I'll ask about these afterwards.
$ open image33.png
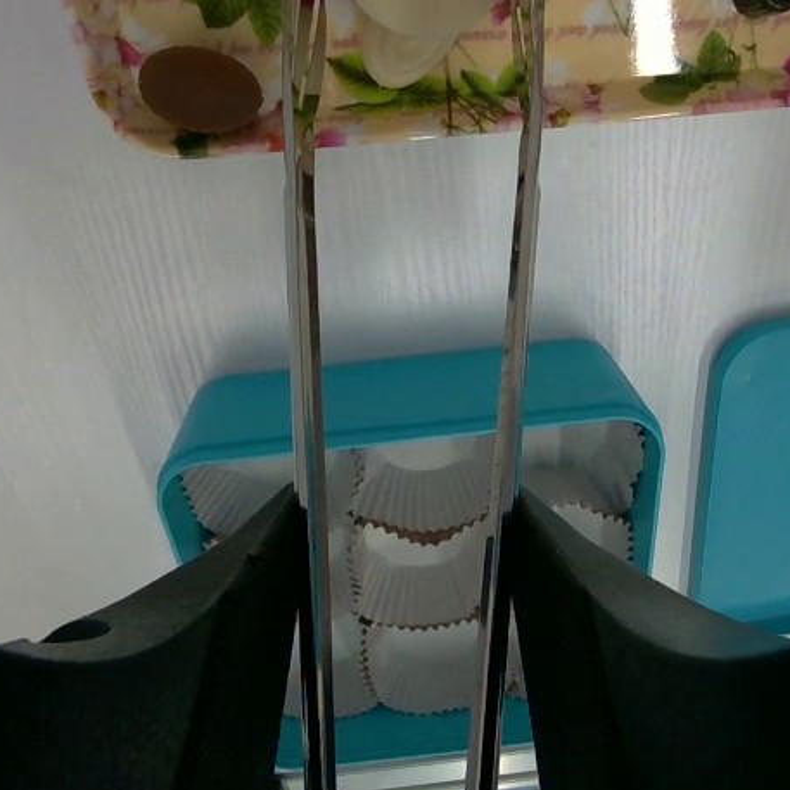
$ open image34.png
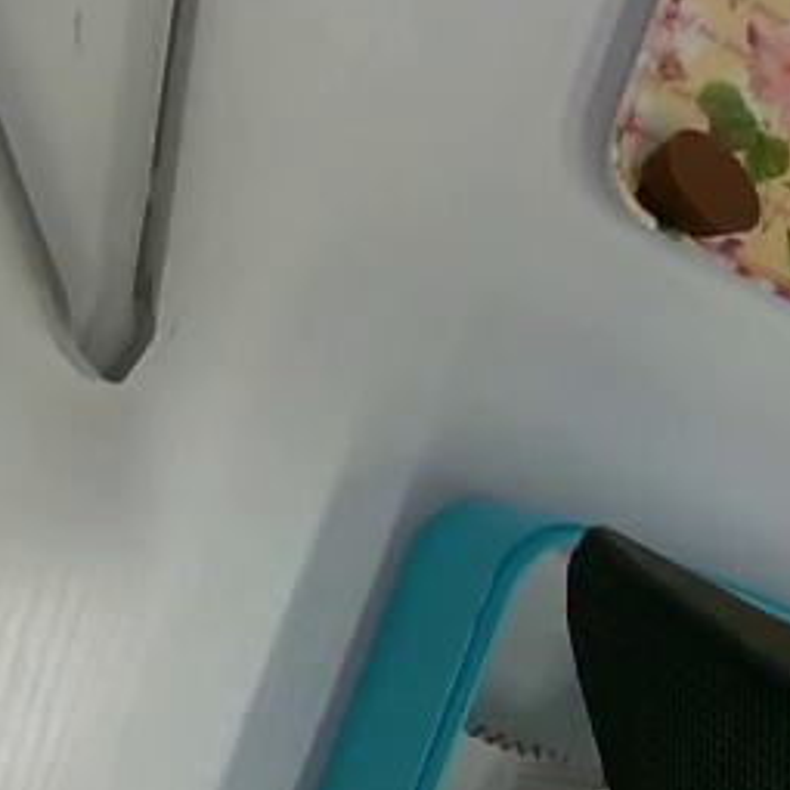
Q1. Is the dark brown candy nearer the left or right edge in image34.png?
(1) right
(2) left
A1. (1)

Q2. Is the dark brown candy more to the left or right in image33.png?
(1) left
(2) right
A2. (1)

